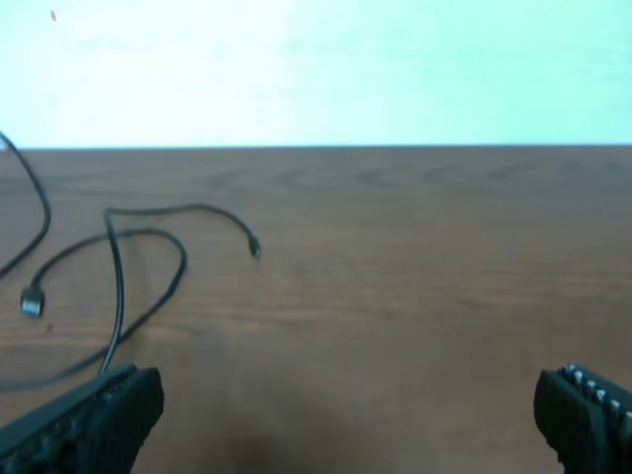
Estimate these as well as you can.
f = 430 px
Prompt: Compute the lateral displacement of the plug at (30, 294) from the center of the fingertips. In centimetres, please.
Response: 27.1 cm to the left

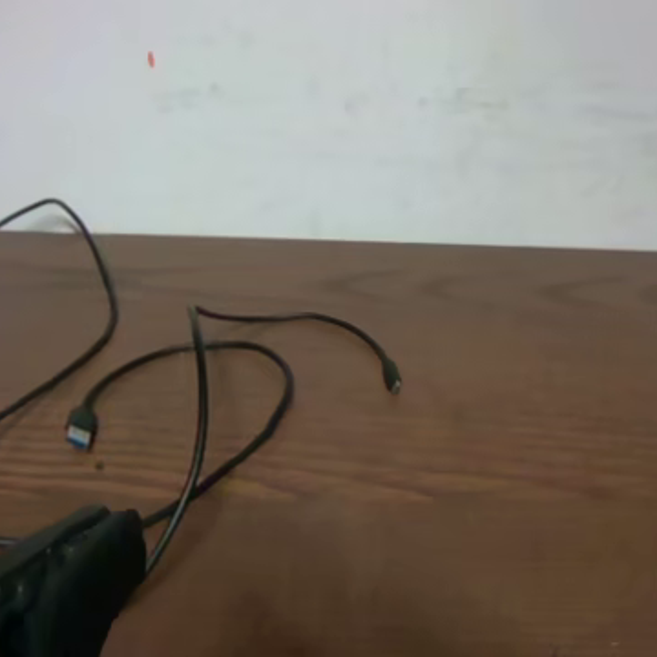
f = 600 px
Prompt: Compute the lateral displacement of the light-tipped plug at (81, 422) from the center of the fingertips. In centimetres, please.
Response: 19.2 cm to the left

